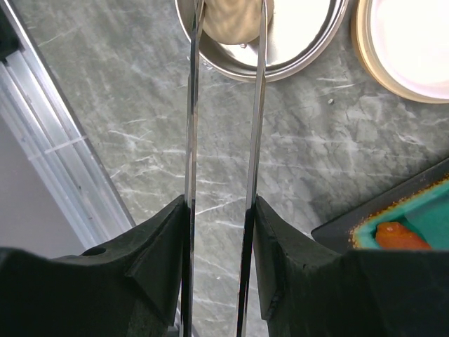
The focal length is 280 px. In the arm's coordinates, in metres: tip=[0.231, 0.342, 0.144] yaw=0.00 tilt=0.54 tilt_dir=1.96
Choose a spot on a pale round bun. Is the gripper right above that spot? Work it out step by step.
Pale round bun: at (231, 20)
Spot straight below the gripper: (255, 138)
Offset right in the picture ≈ -0.008 m
Offset up in the picture ≈ 0.095 m
Picture right, in the arm's axes = (cos(yaw), sin(yaw)) = (cos(0.00), sin(0.00)) = (1.000, 0.000)
Picture up, in the arm's axes = (-sin(yaw), cos(yaw)) = (0.000, 1.000)
Move = offset right * picture right + offset up * picture up = -0.008 * (1.000, 0.000) + 0.095 * (0.000, 1.000) = (-0.008, 0.095) m
Target = tip + move = (0.231, 0.342) + (-0.008, 0.095) = (0.223, 0.437) m
Distance to move = sqrt((-0.008)^2 + 0.095^2) = 0.095 m
Lined up (within 0.02 m)? 0.095 >= 0.02, so no
